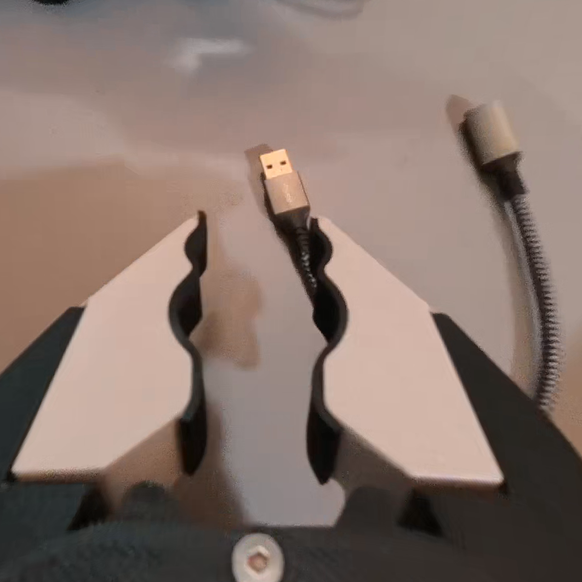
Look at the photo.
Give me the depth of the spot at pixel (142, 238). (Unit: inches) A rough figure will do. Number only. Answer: 7
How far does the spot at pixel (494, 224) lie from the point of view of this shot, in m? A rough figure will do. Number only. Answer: 0.20
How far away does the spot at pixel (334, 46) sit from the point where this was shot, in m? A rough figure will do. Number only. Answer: 0.22
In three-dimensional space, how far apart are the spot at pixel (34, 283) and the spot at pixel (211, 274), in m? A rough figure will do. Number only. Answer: 0.07
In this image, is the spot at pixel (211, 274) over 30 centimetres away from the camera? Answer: No.
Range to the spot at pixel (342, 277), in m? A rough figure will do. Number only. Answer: 0.10
